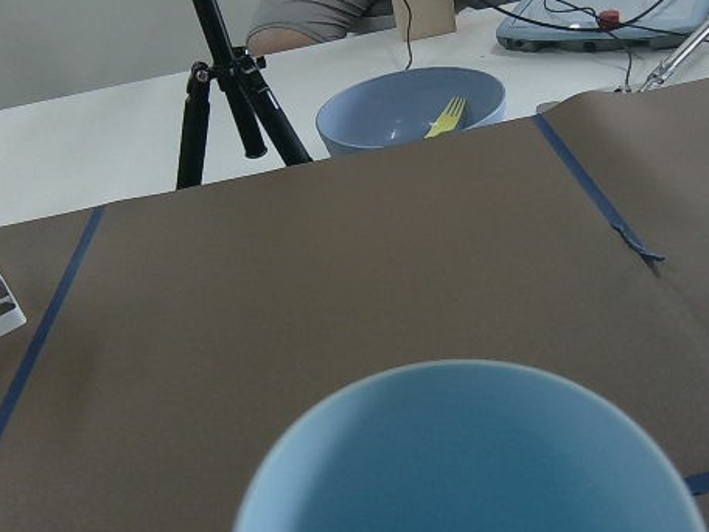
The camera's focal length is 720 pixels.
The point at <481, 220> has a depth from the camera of 0.518 m.
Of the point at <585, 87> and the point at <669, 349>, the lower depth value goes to the point at <669, 349>.
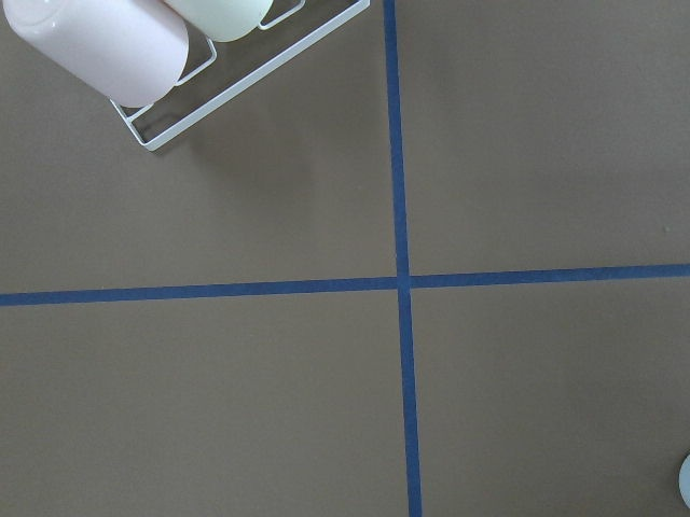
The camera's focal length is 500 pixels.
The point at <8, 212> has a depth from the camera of 0.420 m.
